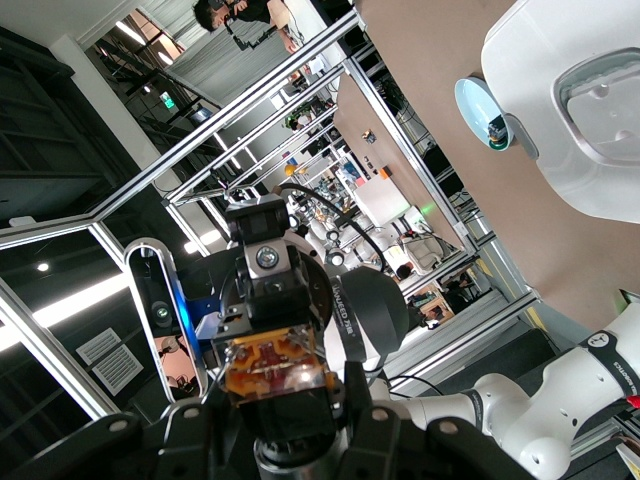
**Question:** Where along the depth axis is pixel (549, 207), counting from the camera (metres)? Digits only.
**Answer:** 0.867

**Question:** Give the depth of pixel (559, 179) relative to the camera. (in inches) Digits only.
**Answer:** 17.1

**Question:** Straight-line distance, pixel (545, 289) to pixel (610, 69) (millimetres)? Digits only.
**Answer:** 1128

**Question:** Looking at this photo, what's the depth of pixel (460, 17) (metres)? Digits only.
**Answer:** 0.712

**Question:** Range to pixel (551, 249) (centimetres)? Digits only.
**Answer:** 100.1

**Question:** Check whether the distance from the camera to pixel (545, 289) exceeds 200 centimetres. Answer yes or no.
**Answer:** No.

